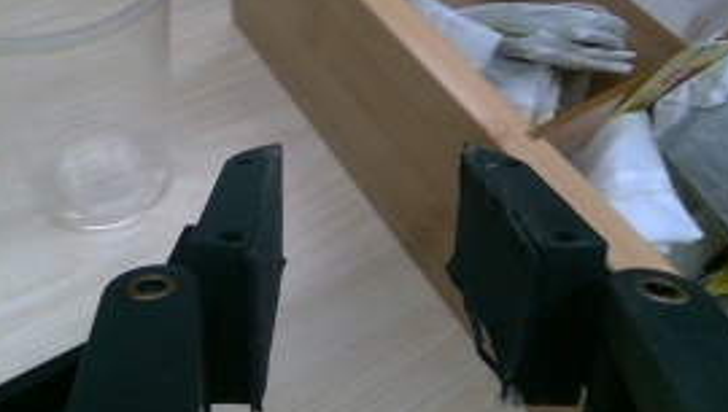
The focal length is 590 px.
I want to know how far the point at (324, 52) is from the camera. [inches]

Looks like 8 in.

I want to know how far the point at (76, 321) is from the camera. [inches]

Looks like 7 in.

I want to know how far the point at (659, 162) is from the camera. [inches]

Looks like 7 in.

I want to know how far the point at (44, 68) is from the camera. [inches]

Looks like 5 in.

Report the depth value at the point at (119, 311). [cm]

Depth: 6 cm.

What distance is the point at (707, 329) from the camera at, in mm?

It's roughly 66 mm from the lens.

